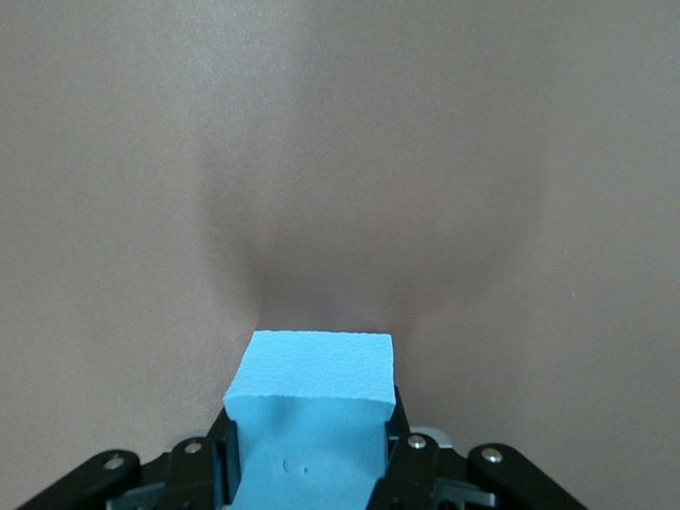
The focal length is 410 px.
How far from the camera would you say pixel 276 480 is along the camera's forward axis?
0.14 metres

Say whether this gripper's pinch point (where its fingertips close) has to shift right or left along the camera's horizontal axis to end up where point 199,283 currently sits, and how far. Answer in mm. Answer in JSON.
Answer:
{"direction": "left", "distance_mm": 51}

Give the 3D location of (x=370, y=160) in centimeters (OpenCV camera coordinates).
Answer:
(1.2, -4.0, 17.2)

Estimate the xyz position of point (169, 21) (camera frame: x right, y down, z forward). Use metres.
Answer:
(-0.066, -0.090, 0.156)

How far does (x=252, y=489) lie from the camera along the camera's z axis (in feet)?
0.44

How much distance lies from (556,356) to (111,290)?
20.5 centimetres

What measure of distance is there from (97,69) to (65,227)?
6.5 centimetres

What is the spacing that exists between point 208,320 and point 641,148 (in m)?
0.20

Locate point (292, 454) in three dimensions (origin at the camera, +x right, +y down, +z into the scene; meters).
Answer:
(-0.016, 0.065, 0.134)

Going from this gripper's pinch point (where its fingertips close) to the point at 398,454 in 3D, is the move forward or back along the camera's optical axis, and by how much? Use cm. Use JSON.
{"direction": "back", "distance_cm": 5.4}

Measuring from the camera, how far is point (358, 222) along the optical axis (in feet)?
0.58

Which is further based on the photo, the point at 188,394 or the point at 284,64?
the point at 188,394

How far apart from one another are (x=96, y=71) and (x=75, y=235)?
66 millimetres

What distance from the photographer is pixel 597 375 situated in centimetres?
19.9

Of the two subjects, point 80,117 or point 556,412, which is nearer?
point 80,117

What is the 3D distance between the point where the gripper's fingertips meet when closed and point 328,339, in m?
0.03

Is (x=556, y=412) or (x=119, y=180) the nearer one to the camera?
(x=119, y=180)

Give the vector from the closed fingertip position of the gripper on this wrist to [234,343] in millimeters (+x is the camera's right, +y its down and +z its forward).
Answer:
(-37, -21, 18)

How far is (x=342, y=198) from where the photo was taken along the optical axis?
174mm

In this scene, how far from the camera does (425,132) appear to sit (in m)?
0.17

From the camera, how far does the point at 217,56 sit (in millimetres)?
160

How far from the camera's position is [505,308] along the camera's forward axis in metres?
0.19

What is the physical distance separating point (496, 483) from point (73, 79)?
0.20m

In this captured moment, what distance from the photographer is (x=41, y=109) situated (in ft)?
0.52

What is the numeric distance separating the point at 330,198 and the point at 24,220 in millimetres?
126
